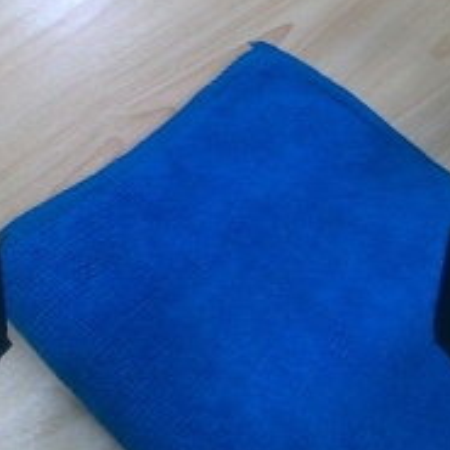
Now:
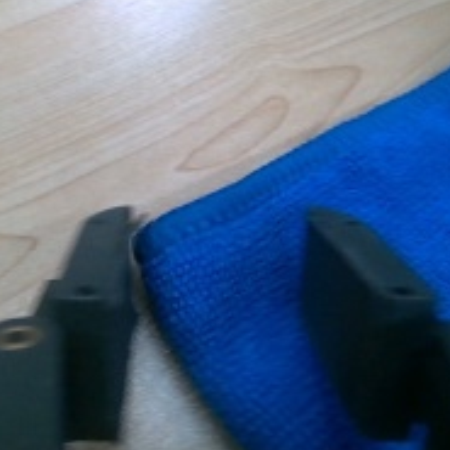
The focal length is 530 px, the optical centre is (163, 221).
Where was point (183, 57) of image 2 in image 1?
[45, 116]
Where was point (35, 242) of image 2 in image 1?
out of view
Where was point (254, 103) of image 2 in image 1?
[98, 145]
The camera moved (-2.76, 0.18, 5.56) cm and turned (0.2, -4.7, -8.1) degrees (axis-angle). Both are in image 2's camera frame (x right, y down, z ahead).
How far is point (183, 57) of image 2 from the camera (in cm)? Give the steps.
In image 1: (45, 116)
Lens distortion: small
Without the rotation = (45, 116) rotated by (-0.2, 4.7, 8.1) degrees = (105, 107)
Shift in x = 105 - 183 = -78 px
Pixels from centre = 105 - 163 = -58 px
Depth = (focal length × move right - pixels from centre × move ahead) / shift = (530 × (-2.76) - (-58) × 5.56) / (-78) = (-1462.8 - (-322.48)) / (-78) = -1140.32 / (-78) = 14.6 cm
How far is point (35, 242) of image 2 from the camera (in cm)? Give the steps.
In image 1: out of view, so can't triangulate
Depth by eye ≈ 11.7 cm
